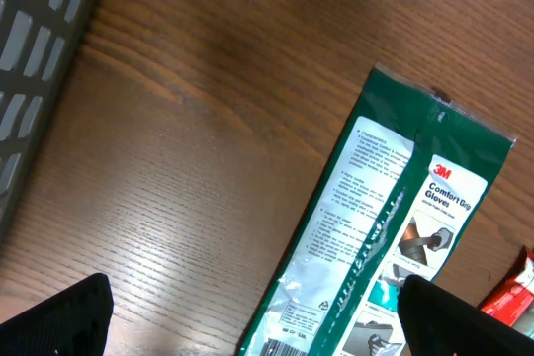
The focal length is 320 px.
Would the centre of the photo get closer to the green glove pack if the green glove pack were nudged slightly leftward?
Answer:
yes
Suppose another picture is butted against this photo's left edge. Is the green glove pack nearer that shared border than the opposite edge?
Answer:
no
